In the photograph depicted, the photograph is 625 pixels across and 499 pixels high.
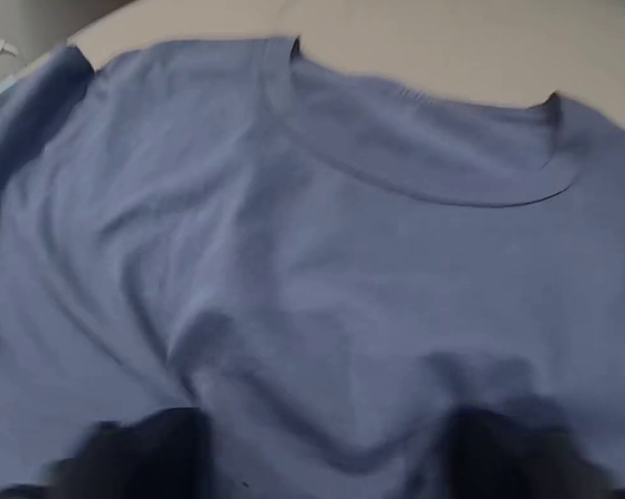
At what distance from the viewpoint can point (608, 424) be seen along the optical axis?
94 millimetres

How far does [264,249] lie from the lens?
0.14 metres

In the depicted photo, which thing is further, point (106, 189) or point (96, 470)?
point (106, 189)

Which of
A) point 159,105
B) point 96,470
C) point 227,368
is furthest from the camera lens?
point 159,105

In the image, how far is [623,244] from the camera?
5.42 inches

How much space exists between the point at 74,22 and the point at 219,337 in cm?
183.9

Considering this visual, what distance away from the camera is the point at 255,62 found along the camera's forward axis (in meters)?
0.21

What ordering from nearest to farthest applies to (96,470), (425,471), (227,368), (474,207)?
(96,470), (425,471), (227,368), (474,207)

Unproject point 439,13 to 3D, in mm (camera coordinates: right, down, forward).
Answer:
(122, -233, 294)

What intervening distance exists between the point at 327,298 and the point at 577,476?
3.68 inches

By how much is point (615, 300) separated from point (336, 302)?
0.12m

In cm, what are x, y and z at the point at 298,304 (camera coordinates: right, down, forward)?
(-0.5, 1.9, 12.5)

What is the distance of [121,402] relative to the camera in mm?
108

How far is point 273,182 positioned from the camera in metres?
0.16

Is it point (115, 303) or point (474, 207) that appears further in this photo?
point (474, 207)

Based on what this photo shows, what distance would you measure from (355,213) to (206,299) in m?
0.07

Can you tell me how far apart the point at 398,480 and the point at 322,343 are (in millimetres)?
49

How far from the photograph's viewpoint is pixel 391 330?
118mm

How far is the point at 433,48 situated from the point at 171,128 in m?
0.20

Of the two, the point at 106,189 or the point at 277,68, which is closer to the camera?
the point at 106,189

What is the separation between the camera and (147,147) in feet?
0.60

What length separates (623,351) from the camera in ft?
0.36

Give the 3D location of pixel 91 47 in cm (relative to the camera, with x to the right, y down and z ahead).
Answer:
(-22.8, -20.7, 29.4)
